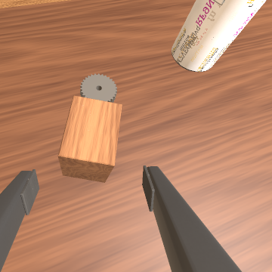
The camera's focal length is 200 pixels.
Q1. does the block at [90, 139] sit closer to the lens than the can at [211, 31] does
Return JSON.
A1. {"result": true}

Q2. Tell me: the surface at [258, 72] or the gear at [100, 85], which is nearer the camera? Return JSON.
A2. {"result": "gear at [100, 85]"}

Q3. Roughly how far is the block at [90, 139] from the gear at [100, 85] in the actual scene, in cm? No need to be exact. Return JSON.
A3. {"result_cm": 11}

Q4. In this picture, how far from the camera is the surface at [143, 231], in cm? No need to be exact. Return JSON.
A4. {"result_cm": 20}

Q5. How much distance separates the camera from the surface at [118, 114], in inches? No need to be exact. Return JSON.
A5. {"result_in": 7}

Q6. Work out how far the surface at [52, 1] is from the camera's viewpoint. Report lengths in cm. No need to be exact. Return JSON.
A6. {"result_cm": 131}

